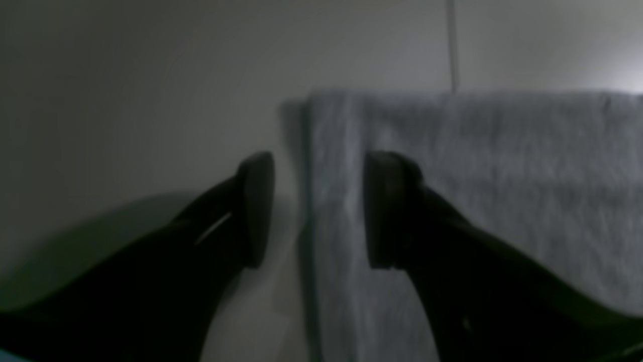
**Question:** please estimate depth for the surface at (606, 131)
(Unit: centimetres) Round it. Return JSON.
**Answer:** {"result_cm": 16}

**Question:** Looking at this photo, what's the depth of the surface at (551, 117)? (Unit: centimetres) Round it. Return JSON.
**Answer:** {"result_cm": 15}

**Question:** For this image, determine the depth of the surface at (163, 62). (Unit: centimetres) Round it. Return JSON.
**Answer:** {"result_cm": 15}

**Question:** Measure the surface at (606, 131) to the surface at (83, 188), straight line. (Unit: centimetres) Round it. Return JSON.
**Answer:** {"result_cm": 29}

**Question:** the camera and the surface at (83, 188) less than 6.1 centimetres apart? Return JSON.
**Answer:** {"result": false}

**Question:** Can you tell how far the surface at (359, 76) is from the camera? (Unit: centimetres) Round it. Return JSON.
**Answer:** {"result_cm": 15}

